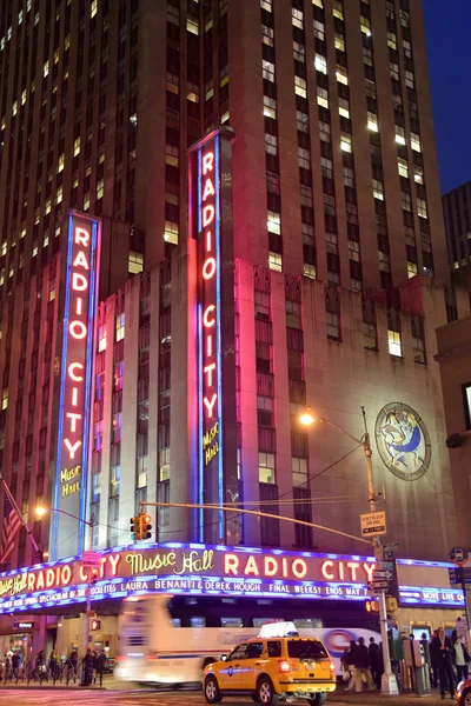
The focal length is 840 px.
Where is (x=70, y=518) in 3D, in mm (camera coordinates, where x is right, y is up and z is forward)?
(-11280, -11280, 57000)

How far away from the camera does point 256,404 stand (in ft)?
181

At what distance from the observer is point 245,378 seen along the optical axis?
55.0 m

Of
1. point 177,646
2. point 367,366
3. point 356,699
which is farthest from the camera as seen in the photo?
point 367,366

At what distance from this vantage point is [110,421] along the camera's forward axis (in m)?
62.4

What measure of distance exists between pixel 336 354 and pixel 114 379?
54.9ft

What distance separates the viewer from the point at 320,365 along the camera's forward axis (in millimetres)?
59688

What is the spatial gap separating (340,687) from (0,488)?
4823 centimetres

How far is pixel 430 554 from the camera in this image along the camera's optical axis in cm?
5988

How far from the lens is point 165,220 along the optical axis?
247ft

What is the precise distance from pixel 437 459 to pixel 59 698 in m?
40.3

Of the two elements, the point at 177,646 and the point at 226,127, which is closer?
the point at 177,646

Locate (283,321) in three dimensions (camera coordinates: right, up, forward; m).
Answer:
(3.34, 2.18, 58.53)

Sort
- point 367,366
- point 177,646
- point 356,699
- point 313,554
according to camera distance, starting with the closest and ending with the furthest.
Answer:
point 356,699, point 177,646, point 313,554, point 367,366

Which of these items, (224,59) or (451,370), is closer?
(451,370)

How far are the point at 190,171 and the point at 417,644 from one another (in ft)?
128

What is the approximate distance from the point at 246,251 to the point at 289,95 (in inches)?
707

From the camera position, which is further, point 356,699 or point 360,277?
point 360,277

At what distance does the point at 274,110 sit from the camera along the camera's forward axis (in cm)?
7400

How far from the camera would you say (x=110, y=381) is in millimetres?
63406

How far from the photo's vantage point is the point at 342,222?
7519 cm

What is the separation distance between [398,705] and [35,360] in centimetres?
5722

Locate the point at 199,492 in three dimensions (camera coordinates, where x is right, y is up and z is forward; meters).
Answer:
(-2.15, -8.37, 50.16)
